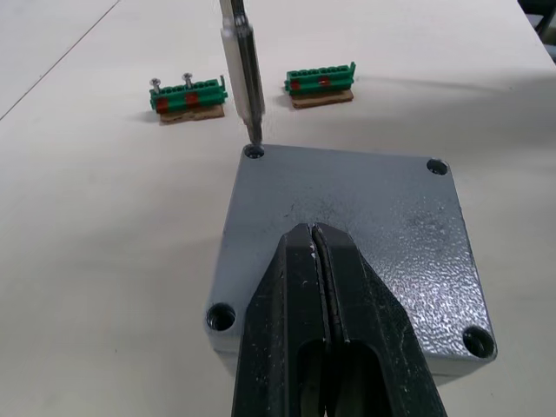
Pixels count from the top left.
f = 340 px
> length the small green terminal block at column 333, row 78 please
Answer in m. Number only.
0.046
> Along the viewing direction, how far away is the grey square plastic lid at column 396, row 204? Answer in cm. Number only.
11.2
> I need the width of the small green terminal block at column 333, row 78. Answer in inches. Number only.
0.6
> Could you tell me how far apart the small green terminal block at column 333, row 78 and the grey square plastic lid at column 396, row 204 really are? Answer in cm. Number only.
14.3
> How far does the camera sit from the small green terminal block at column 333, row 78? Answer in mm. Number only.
227
